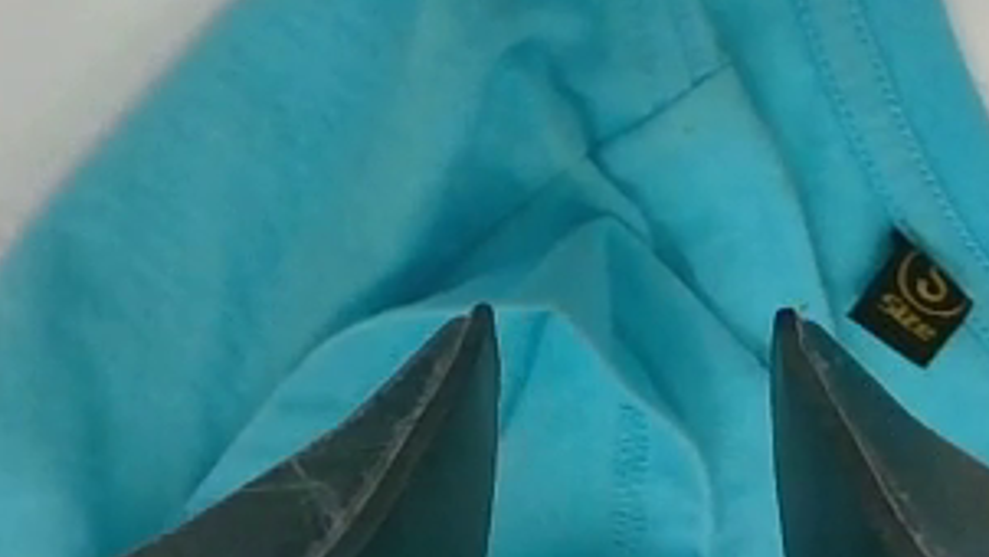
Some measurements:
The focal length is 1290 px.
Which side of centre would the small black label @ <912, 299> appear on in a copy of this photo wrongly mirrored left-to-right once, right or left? Left.
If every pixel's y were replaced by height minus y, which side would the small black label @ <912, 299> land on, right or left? Right.
